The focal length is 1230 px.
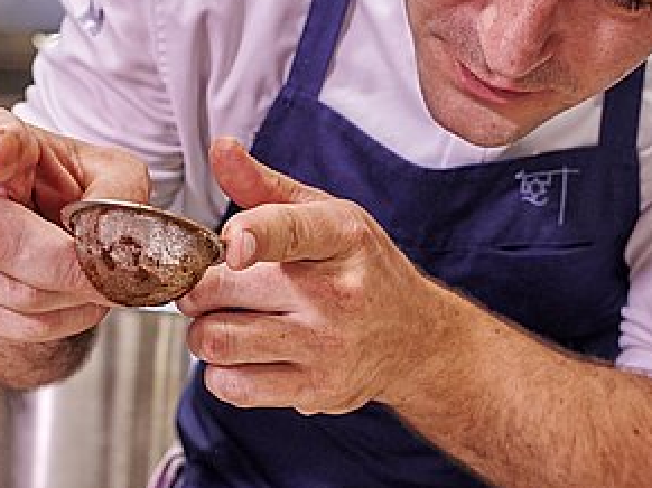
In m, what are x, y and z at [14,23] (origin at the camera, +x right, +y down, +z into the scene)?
(-1.30, -0.92, 5.21)

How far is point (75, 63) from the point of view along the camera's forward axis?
142 cm

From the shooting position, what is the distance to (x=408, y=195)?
52.5 inches

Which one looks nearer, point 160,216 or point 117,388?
point 160,216

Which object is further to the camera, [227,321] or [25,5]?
[25,5]

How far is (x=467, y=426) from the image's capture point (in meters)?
1.12

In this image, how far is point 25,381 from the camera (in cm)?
131

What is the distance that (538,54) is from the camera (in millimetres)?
1022

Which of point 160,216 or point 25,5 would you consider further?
point 25,5

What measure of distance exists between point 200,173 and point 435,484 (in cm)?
45

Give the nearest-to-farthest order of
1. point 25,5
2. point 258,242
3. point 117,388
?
point 258,242 → point 117,388 → point 25,5

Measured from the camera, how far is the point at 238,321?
0.94 metres

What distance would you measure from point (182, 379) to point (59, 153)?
1.67m

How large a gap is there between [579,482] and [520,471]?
6 centimetres

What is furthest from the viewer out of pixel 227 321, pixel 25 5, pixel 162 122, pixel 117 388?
pixel 25 5

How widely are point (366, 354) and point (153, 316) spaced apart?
1.60 m

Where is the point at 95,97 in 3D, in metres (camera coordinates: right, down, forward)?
(-0.26, -0.17, 1.42)

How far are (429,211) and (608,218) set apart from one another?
20 cm

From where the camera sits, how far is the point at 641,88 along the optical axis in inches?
51.9

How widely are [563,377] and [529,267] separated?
0.21 meters

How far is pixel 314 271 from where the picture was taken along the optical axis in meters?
0.92

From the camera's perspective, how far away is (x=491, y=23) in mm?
1016

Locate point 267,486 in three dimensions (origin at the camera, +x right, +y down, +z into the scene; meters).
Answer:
(-0.07, 0.28, 1.43)
